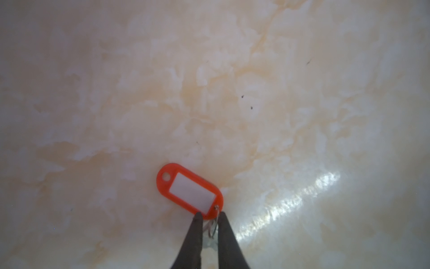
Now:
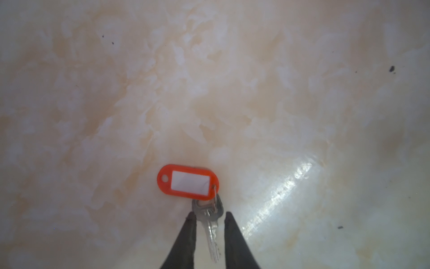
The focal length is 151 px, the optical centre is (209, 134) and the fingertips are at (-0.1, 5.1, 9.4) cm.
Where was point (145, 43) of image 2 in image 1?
[287, 119]
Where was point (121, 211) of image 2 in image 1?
out of view
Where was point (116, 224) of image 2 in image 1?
out of view
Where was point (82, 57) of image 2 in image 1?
[212, 113]
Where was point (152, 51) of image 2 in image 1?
[292, 130]
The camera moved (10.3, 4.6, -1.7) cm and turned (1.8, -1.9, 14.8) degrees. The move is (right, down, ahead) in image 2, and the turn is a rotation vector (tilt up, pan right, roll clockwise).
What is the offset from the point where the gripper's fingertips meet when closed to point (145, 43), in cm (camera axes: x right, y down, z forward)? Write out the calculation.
In image 1: (287, 119)
Lens distortion: small
With the camera's turn undone = (287, 119) rotated by (-1.8, 1.9, -14.8) degrees = (287, 103)
Disparity in x = 287 − 145 = 142 px
Pixels from centre = 287 − 209 = 78 px
Depth = (focal length × move right − pixels from centre × move ahead) ÷ disparity = (151 × 10.3 − 78 × (-1.7)) ÷ 142 = (1555.3 − (-132.6)) ÷ 142 = 1687.9 ÷ 142 = 11.9 cm
Right of the camera ≈ -5.0 cm
Down from the camera ≈ -6.7 cm
From the fingertips = (right, down, depth) − fingertips = (-5.0, -6.7, 11.9) − (-0.1, 5.1, 9.4) = (-4.9, -11.8, 2.5) cm
Would closing now pinch that exact spot? no
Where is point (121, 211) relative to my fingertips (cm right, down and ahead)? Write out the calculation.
In image 1: out of view, so can't triangulate
Estimated depth ≈ 12.2 cm
Right of the camera ≈ -7.1 cm
Down from the camera ≈ 5.8 cm
From the fingertips = (right, down, depth) − fingertips = (-7.1, 5.8, 12.2) − (-0.1, 5.1, 9.4) = (-7.0, 0.7, 2.8) cm
Would closing now pinch that exact spot? no
